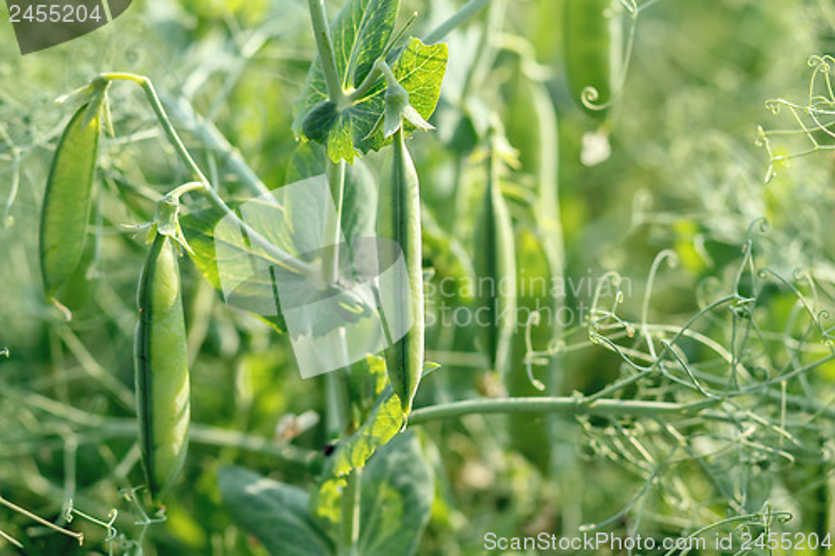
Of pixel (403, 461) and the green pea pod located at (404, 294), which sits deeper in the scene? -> Pixel (403, 461).
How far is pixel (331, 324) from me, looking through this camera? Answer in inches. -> 14.2 in.
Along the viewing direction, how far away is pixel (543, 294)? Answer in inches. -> 18.4 in.
